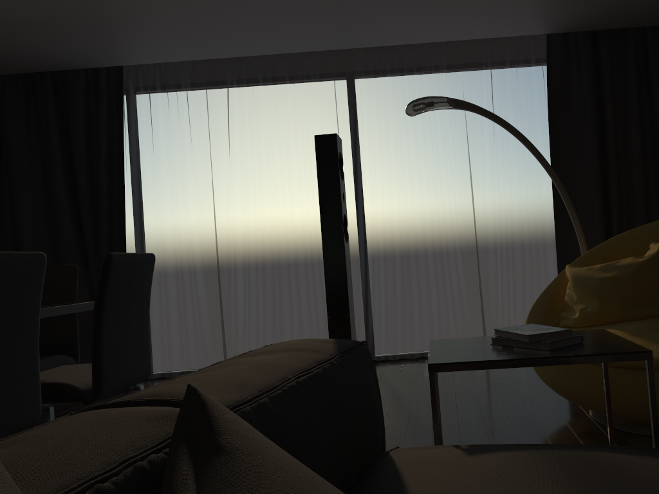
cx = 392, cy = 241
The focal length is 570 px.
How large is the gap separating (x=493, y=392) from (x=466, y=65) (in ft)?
9.21

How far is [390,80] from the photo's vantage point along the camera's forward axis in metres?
4.87

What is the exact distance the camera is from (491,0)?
12.2ft

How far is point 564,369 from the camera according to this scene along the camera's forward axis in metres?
2.67

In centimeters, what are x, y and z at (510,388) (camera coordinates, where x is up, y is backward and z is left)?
(-92, -352, -73)

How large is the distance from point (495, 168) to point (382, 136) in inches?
39.2

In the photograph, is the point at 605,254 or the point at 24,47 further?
the point at 24,47

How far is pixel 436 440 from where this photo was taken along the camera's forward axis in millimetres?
1548

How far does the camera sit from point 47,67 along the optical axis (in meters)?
4.28

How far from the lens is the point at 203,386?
91cm

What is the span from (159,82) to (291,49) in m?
1.34

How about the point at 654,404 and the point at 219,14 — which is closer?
the point at 654,404

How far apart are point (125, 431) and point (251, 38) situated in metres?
3.80

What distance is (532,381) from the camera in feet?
12.1

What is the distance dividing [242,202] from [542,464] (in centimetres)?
413

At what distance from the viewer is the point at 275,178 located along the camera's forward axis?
4.79 metres

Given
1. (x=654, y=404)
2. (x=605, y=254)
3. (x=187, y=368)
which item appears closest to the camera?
(x=654, y=404)

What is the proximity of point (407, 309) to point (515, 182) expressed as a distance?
142cm

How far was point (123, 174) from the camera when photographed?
15.2 feet

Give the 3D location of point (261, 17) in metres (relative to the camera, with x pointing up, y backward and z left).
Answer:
(1.47, -3.70, 0.85)

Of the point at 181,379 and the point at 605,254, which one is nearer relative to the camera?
the point at 181,379

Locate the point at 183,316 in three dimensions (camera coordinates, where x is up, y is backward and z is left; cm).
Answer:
(-63, -474, 174)

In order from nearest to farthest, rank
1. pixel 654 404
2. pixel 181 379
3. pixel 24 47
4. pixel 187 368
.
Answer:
pixel 181 379 < pixel 654 404 < pixel 24 47 < pixel 187 368
